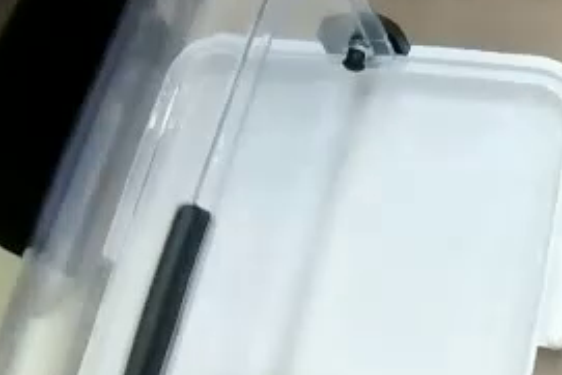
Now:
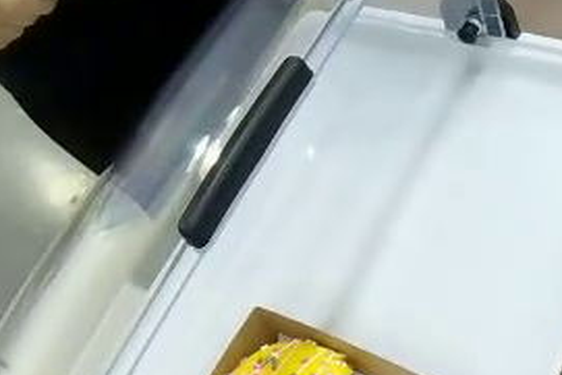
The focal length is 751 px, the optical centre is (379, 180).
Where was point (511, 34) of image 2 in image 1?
[400, 50]
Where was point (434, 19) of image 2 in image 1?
[312, 43]
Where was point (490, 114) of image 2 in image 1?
[392, 142]
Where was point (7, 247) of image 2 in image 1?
out of view
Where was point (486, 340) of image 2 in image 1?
out of view
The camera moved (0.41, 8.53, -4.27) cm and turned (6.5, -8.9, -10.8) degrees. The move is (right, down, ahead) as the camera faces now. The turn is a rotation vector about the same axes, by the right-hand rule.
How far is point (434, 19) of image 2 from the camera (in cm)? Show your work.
In image 1: (312, 43)
Lens distortion: small
Without the rotation = (312, 43) rotated by (-6.5, 8.9, 10.8) degrees = (447, 130)
Shift in y = 130 - 19 = 111 px
Pixels from centre = 130 - 180 = -50 px
Depth = (focal length * move down - pixels from centre * move ahead) / shift = (751 * 8.53 - (-50) * (-4.27)) / 111 = (6406.03 - 213.5) / 111 = 6192.53 / 111 = 55.8 cm
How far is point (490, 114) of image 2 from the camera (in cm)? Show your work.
In image 1: (392, 142)
Lens distortion: small
Without the rotation = (392, 142) rotated by (-6.5, 8.9, 10.8) degrees = (508, 241)
Shift in y = 241 - 114 = 127 px
Pixels from centre = 241 - 180 = 61 px
Depth = (focal length * move down - pixels from centre * move ahead) / shift = (751 * 8.53 - 61 * (-4.27)) / 127 = (6406.03 - (-260.47)) / 127 = 6666.5 / 127 = 52.5 cm
